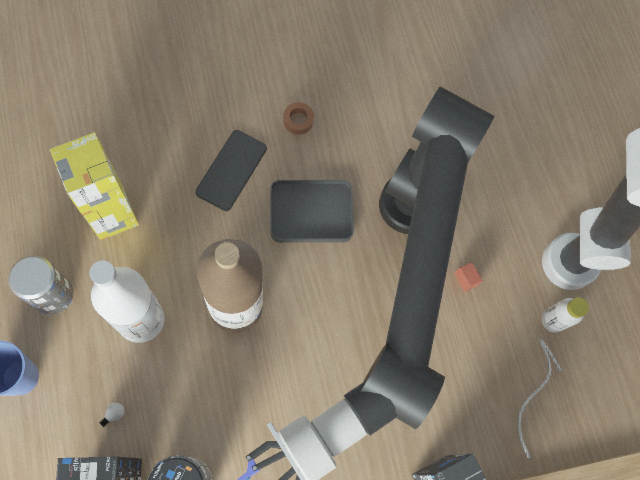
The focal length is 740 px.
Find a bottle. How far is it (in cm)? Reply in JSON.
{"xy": [564, 314], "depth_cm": 116.4}
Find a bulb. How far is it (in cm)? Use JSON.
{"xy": [112, 414], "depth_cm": 112.6}
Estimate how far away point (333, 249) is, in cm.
125.6
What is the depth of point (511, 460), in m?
1.174
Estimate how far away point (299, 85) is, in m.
1.343
